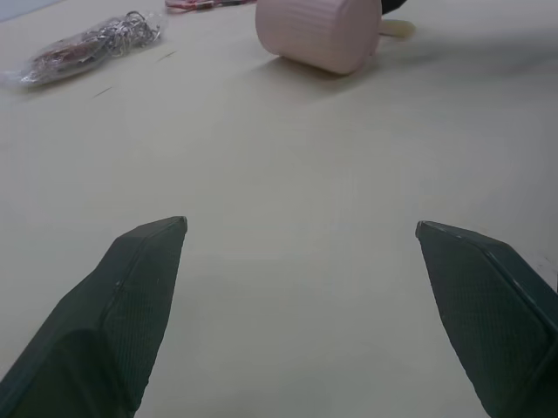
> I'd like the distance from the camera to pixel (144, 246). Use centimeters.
7 cm
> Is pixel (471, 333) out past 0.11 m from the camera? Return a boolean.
false
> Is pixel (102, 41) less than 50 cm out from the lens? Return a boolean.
true
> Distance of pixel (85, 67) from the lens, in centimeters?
37 cm
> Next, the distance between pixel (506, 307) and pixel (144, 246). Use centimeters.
7 cm
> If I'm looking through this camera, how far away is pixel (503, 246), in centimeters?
7 cm
